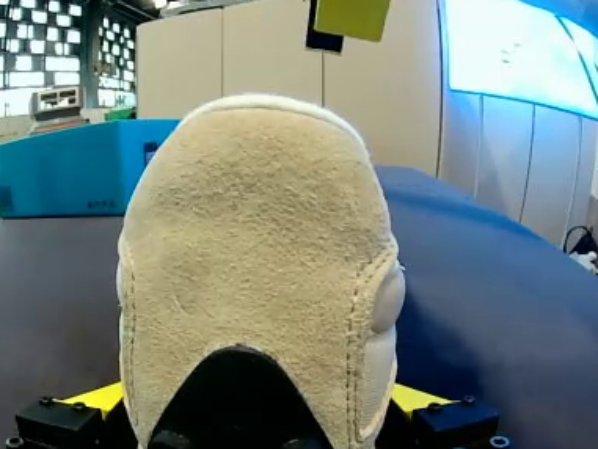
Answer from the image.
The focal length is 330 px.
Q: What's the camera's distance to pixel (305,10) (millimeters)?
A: 2020 mm
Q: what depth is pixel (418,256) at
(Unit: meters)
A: 0.327 m
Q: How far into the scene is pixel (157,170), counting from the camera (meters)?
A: 0.084 m
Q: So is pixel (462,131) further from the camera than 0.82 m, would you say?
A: yes
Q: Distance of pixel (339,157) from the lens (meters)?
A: 0.085 m
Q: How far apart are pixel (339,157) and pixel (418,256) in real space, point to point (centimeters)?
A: 27.1 cm
